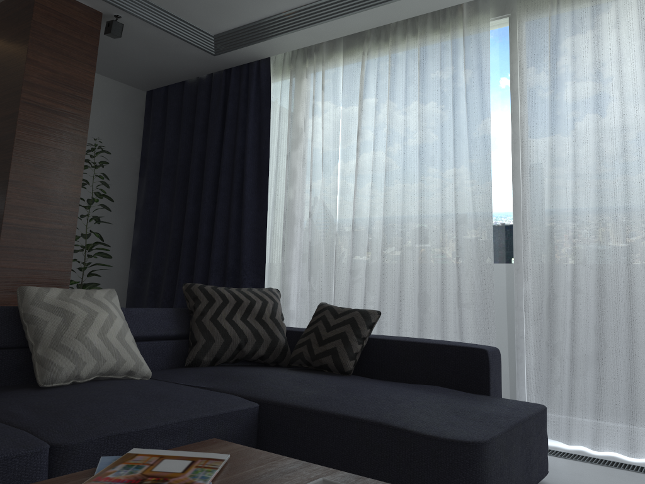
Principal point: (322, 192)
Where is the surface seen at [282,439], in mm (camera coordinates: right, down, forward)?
(-149, 921, 2075)

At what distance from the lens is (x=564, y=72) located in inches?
124

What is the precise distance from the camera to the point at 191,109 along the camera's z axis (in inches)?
195

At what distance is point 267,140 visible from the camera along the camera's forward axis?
4.35 metres

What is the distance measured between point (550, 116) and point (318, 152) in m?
1.67

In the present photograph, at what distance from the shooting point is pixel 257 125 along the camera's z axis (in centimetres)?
448

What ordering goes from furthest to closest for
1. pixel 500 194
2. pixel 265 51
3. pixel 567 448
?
pixel 265 51, pixel 500 194, pixel 567 448

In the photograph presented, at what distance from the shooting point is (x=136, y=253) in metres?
5.01

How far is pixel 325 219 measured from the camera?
3966 mm

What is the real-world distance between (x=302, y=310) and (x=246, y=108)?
5.66 ft

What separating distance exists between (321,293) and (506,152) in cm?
157

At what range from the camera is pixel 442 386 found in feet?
8.58

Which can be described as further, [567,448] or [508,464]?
[567,448]

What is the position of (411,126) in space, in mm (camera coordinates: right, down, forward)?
(596, -437, 3722)

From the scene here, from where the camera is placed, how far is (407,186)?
3.64 meters

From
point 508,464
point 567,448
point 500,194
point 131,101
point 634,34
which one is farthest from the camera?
point 131,101

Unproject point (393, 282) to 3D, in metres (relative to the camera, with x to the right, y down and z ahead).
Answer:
(0.46, 0.58, 3.60)

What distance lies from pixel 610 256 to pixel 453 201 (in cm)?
94

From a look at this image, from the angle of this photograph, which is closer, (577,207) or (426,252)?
(577,207)

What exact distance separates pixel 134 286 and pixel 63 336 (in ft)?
9.38

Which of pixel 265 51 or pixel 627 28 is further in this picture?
pixel 265 51

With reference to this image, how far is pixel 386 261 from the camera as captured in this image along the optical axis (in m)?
3.61

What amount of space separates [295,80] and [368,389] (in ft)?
8.79
